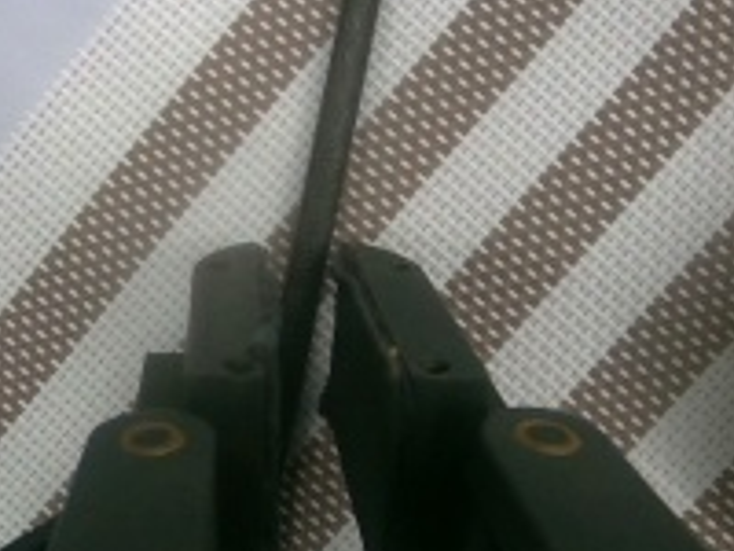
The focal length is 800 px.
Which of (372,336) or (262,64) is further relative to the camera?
(262,64)

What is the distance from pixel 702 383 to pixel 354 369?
0.057 meters

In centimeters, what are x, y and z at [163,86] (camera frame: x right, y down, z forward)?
(-2.8, -2.6, 10.7)

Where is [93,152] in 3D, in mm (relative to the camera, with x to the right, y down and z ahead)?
(-38, -17, 107)

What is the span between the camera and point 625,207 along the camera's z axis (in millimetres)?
114

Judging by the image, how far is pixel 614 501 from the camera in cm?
6.5

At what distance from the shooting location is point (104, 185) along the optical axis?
10.7 cm

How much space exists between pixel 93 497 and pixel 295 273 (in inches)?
1.76

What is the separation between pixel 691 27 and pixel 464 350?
63mm

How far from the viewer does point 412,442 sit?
0.242 feet

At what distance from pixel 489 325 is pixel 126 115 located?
0.058 m

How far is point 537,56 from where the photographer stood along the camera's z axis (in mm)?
112

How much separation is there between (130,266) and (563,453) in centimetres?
6.4

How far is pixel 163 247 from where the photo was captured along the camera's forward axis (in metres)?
0.109

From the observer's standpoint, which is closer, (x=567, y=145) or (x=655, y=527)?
(x=655, y=527)

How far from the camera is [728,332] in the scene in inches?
4.61

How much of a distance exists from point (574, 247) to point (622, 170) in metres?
0.012

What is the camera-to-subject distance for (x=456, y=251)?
0.370ft

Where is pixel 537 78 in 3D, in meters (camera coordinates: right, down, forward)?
(0.022, -0.026, 0.112)

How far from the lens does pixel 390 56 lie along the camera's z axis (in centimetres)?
11.0

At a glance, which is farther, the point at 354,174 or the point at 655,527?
the point at 354,174
